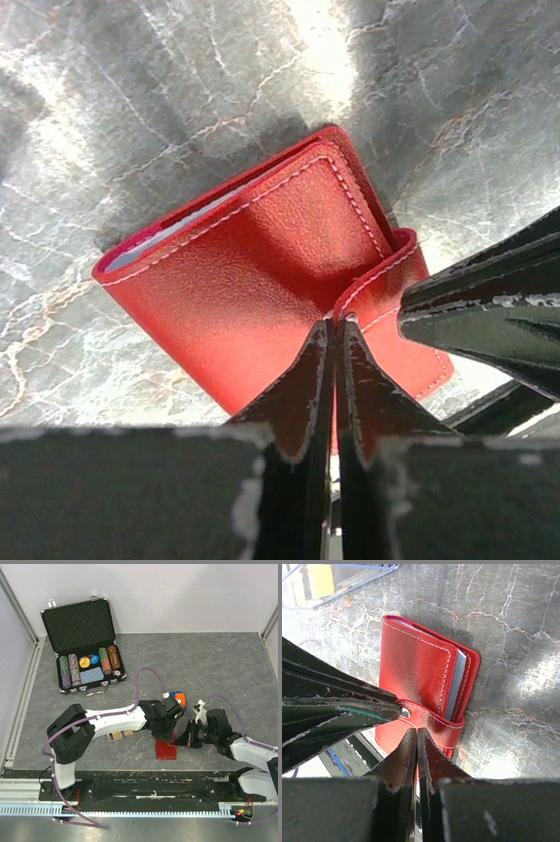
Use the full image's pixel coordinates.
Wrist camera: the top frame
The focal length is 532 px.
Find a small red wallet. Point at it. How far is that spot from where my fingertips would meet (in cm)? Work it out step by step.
Where the fingertips would meet: pixel (336, 334), depth ≈ 14.9 cm
Small red wallet: pixel (257, 285), depth ≈ 14.3 cm
Ahead = object depth - fingertip depth = 14.3 - 14.9 = -0.6 cm
Right of the fingertips ≈ -2.1 cm
Down from the fingertips ≈ -1.4 cm
Total distance = √(ahead² + right² + down²) = √((-0.6)² + (-2.1)² + (-1.4)²) = 2.6 cm
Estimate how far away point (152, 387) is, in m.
0.18
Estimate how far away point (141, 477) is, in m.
0.03
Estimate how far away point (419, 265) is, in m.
0.16
